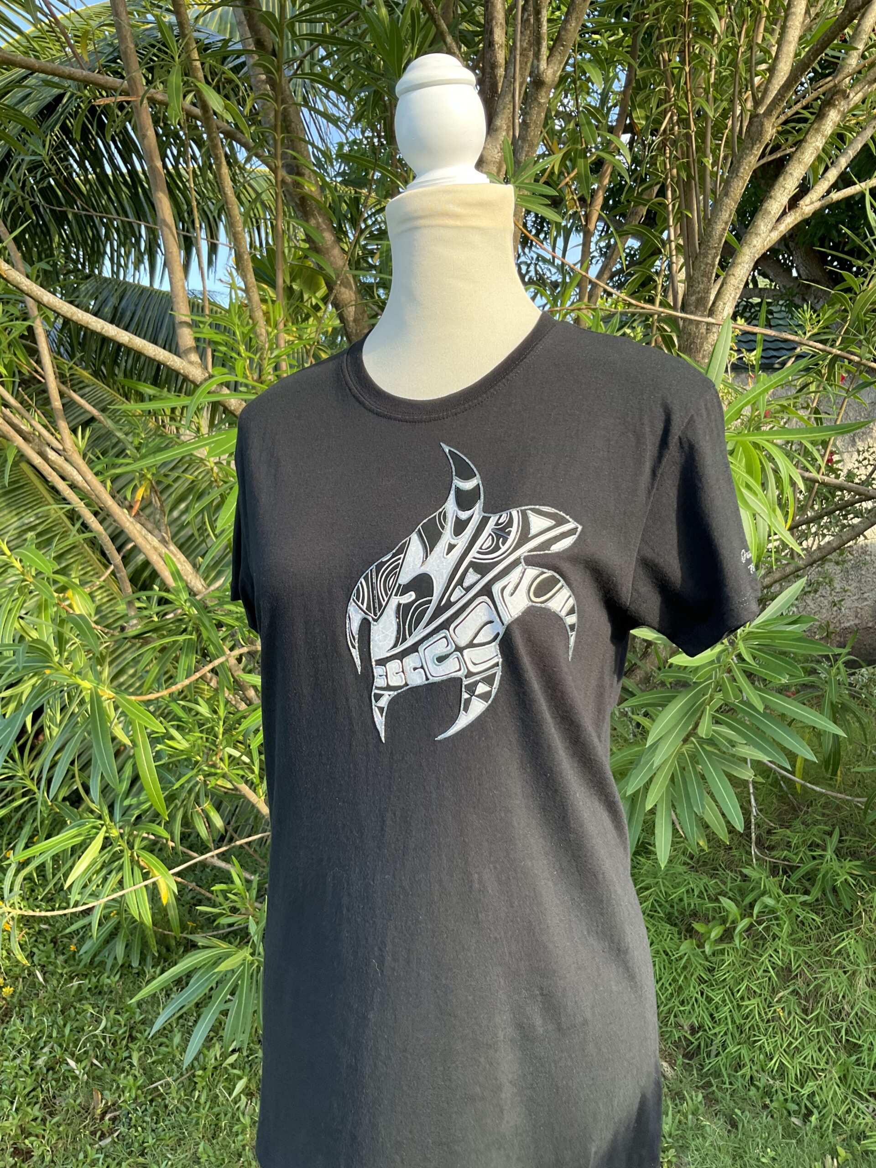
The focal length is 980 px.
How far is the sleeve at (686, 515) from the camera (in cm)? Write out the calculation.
Edges: (712, 387), (675, 645)
True size ~ 21.2 cm
Apparent size = sqrt((712 - 675)**2 + (645 - 387)**2) = 261 px
Depth = focal length * true size / apparent size = 980 * 21.2 / 261 = 79.6 cm
